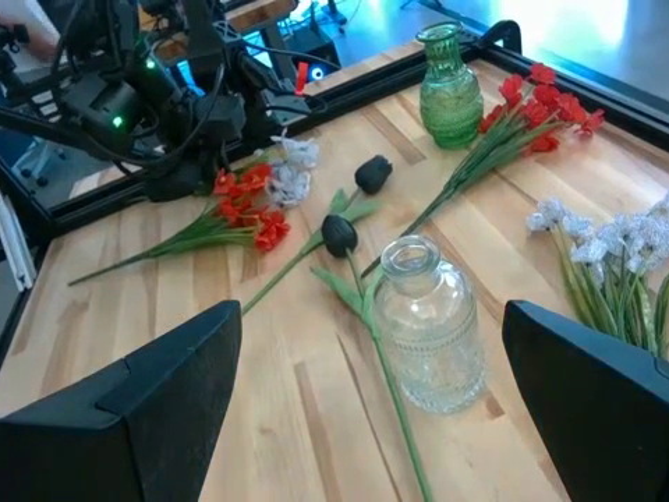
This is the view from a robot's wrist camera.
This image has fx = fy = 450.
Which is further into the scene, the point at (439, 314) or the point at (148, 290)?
point at (148, 290)
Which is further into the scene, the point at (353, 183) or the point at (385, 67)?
point at (385, 67)
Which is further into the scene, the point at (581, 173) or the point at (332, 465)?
point at (581, 173)
